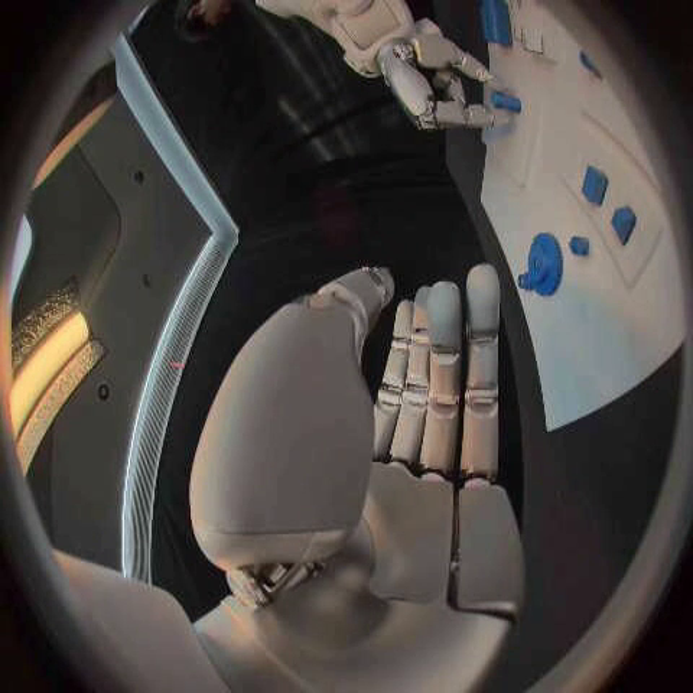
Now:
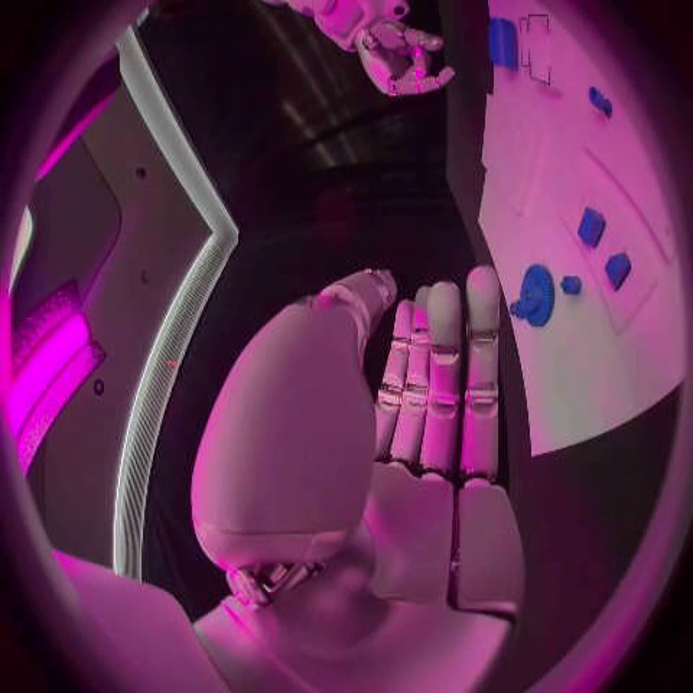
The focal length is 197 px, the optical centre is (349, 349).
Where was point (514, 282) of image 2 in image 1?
[521, 254]
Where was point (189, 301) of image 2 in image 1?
[191, 303]
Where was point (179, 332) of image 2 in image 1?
[182, 335]
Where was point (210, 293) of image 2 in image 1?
[211, 295]
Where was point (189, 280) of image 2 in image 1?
[190, 282]
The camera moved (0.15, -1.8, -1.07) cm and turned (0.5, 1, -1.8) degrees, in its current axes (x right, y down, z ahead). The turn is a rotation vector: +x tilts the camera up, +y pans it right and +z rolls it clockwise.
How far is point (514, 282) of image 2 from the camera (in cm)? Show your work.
Same point in image 1: (521, 254)
Lens distortion: too large to triangulate
Depth by eye ≈ 20.5 cm
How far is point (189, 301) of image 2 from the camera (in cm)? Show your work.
Same point in image 1: (191, 303)
Lens distortion: too large to triangulate
Depth by eye ≈ 133.7 cm
